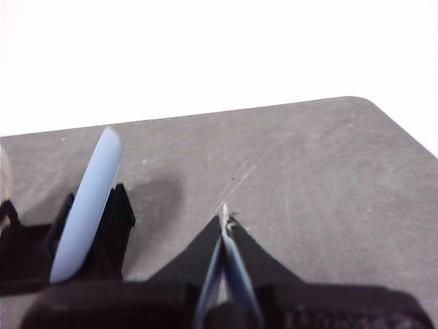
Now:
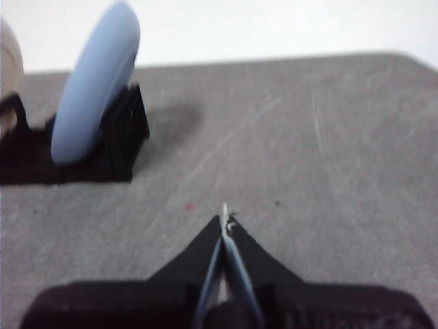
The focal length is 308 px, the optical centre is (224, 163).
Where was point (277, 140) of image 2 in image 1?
[252, 222]
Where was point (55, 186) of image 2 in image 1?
hidden
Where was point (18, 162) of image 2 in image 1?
[15, 267]
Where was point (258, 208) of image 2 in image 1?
hidden
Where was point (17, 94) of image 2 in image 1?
[7, 199]
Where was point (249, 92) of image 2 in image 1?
[226, 157]
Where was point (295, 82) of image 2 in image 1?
[268, 142]
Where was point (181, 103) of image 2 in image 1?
[163, 175]
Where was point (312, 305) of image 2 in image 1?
on the gripper
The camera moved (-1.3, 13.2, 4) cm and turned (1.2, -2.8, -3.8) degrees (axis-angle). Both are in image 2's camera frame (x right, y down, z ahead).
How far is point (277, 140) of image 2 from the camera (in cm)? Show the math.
In image 1: (252, 222)
Lens distortion: small
Without the rotation = (252, 222) rotated by (-1.2, 2.8, 3.8) degrees = (263, 231)
Parallax in y = 231 - 140 = 91 px
Pixels from centre = 231 - 163 = 68 px
Depth = (focal length * move down - pixels from centre * move ahead) / parallax = (308 * 13.2 - 68 * 4) / 91 = (4065.6 - 272) / 91 = 3793.6 / 91 = 41.7 cm
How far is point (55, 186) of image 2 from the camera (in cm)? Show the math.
In image 1: hidden, so can't triangulate
Depth by eye ~ 35.5 cm
